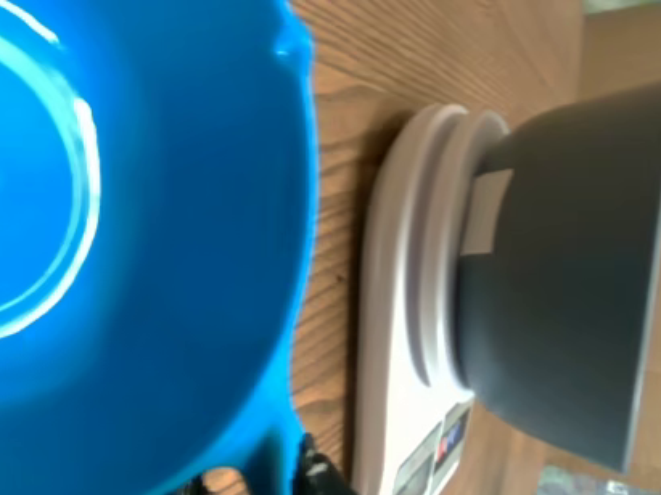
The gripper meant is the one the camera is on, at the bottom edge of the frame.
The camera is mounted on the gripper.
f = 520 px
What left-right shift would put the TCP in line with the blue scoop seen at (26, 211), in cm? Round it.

My estimate is 5cm to the left.

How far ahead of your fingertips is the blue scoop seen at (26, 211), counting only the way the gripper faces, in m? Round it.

Close to 0.03m.

